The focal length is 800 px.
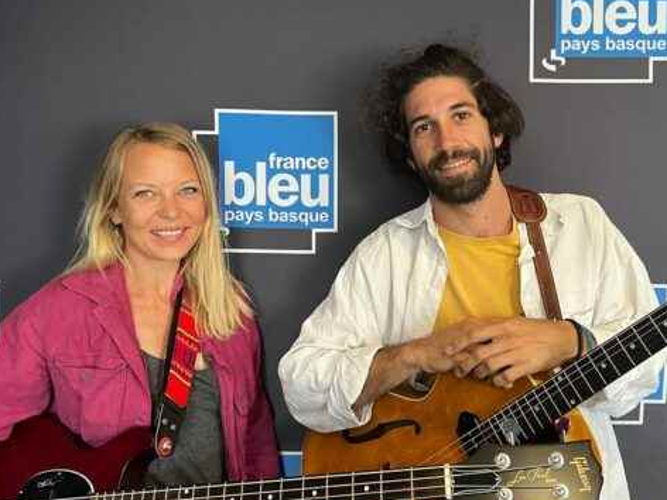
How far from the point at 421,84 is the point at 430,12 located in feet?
1.03

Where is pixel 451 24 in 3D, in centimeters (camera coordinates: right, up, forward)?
(29, 55, 196)

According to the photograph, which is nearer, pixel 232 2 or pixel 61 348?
pixel 61 348

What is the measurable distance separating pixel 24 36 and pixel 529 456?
5.10 ft

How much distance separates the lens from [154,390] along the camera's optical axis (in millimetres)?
1694

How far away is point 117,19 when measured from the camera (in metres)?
2.01

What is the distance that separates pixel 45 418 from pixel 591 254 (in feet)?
3.87

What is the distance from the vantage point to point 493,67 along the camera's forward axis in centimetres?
197

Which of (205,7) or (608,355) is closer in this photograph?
(608,355)

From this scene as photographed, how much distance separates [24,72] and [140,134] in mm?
477

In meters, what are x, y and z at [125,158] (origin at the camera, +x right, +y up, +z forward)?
(-0.44, 0.19, 1.75)

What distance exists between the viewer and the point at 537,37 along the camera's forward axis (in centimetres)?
196

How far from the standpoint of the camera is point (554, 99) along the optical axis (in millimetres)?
1965

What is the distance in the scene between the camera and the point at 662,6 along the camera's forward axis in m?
1.93

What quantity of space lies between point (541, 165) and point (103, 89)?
110cm

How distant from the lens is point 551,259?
168cm

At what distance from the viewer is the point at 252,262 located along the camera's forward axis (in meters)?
2.05

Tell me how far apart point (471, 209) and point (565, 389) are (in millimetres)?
460

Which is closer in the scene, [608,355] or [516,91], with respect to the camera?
[608,355]

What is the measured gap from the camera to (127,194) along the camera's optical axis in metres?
1.73

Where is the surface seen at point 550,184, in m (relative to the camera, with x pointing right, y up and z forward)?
(0.54, 0.16, 1.98)
